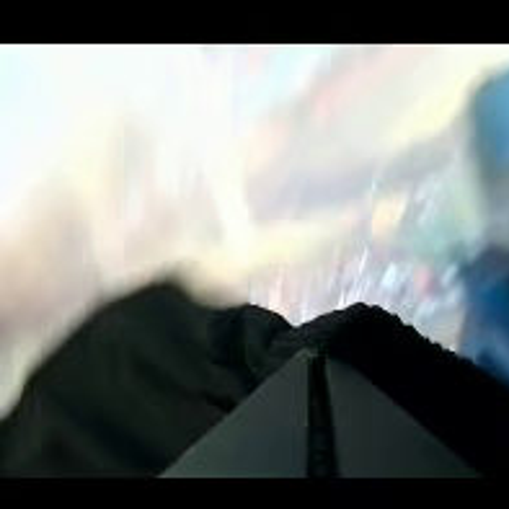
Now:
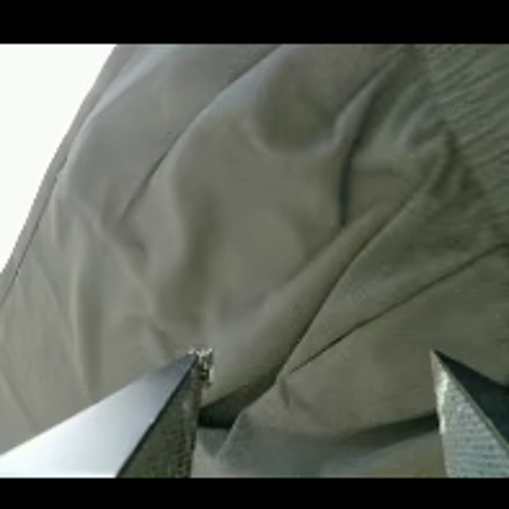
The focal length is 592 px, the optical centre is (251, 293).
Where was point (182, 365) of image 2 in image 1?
on the gripper
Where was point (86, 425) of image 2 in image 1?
on the gripper
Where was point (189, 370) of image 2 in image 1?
on the gripper
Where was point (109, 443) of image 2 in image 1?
on the gripper
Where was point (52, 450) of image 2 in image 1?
on the gripper
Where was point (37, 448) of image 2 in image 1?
on the gripper
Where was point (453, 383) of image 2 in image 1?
on the gripper
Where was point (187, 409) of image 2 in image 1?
on the gripper
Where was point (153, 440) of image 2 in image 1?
on the gripper
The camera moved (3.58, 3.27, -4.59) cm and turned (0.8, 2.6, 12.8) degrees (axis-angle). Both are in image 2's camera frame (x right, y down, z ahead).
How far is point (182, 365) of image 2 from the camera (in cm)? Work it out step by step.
Match in image 1: it moves with the camera, so can't triangulate
Depth ≈ 15.3 cm
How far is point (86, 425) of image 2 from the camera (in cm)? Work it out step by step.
Match in image 1: it moves with the camera, so can't triangulate
Depth ≈ 11.8 cm
